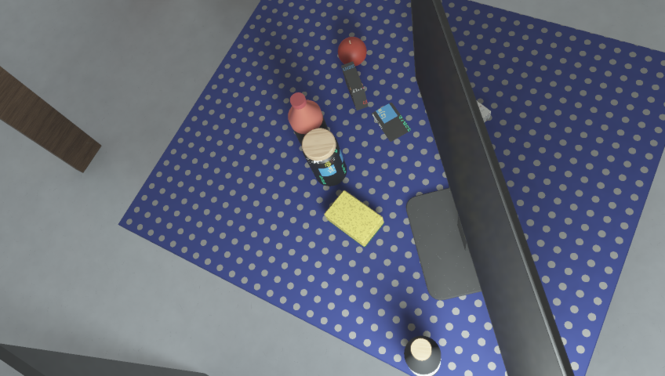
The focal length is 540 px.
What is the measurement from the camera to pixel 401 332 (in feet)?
3.386

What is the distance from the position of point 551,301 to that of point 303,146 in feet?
1.813

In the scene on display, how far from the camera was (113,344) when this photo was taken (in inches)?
83.15

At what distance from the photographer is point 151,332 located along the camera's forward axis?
2102 mm

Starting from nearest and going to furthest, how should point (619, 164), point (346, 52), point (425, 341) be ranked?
point (425, 341) → point (619, 164) → point (346, 52)

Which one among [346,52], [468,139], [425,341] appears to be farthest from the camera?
[346,52]

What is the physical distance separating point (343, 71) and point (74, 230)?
5.523 feet

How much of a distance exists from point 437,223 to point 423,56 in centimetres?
35.6

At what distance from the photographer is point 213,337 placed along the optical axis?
6.733 feet

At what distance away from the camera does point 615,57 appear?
1168mm

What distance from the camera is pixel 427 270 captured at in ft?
3.469

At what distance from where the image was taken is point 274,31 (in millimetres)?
1358

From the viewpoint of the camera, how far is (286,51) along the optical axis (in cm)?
132.9

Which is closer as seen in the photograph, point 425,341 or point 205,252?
point 425,341

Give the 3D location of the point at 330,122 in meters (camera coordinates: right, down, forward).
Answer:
(-0.004, -0.150, 1.232)

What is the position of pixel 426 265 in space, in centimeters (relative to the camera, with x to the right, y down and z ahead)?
(18.5, 15.2, 106.2)

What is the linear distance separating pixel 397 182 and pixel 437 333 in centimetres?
31.9

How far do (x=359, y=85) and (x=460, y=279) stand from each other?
0.456m

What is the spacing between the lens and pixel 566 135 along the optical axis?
1.121 m

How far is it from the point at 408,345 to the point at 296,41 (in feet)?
2.615

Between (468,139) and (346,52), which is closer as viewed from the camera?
(468,139)

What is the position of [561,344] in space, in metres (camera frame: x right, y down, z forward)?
(0.213, 0.146, 0.501)
